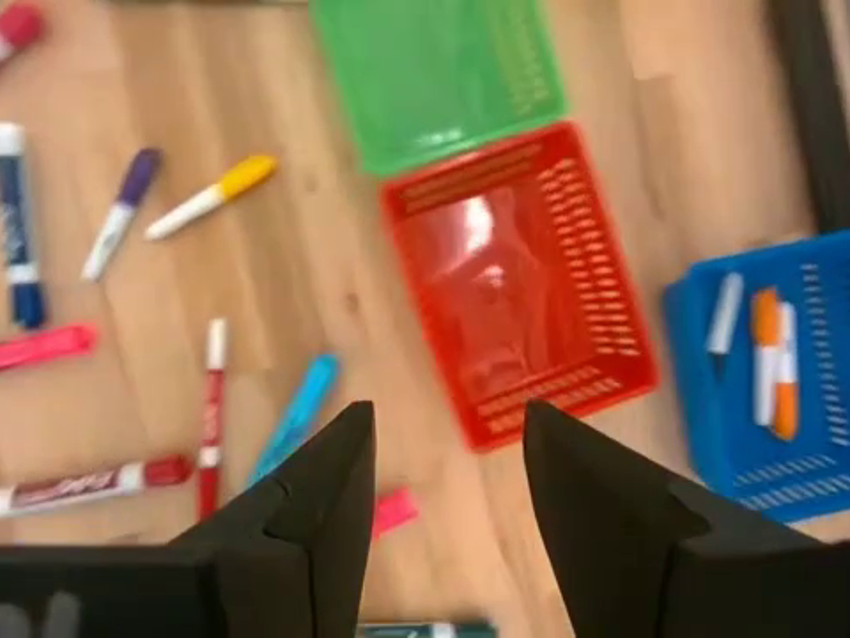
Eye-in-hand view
- L/R offset to the blue basket at pixel (783, 362): Right by 0.233 m
- the blue basket at pixel (783, 362) depth: 0.356 m
